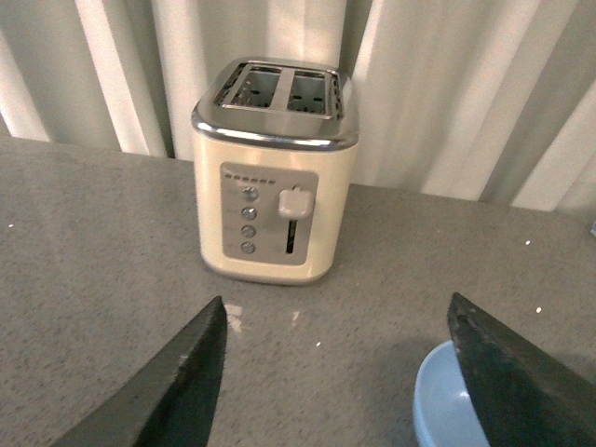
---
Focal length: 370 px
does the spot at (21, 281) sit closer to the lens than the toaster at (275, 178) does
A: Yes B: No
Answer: B
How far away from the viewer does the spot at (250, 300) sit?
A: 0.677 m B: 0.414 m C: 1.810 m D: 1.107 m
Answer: B
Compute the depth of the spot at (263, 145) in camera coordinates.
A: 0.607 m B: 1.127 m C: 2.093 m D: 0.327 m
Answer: D
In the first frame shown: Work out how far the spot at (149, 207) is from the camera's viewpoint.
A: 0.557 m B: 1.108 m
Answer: A
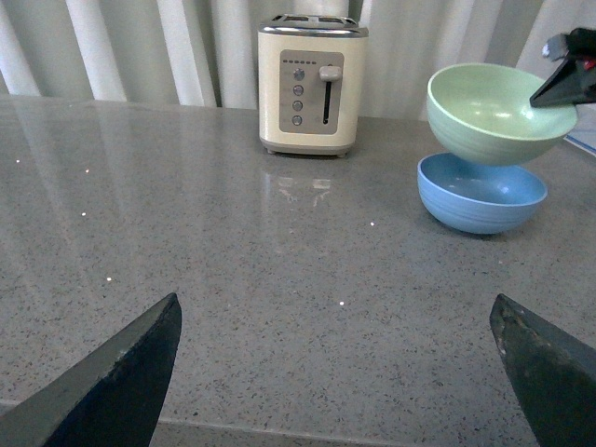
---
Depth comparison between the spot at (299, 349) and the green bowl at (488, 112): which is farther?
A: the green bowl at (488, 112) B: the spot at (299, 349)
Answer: A
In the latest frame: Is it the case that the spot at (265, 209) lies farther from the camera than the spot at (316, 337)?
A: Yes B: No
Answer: A
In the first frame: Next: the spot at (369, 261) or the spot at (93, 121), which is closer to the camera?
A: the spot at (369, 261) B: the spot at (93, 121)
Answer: A
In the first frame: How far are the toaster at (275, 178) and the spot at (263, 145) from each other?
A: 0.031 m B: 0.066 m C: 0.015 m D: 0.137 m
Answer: A
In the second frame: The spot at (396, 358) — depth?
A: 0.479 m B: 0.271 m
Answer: B
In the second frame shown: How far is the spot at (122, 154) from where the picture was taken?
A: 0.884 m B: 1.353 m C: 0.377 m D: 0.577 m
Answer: D
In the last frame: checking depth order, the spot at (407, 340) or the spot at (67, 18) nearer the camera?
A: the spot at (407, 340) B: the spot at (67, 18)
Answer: A
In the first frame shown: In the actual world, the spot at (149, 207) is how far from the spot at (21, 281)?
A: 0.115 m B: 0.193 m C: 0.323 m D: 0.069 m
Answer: B
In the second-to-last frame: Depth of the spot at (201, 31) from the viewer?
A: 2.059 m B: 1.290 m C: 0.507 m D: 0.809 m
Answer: C
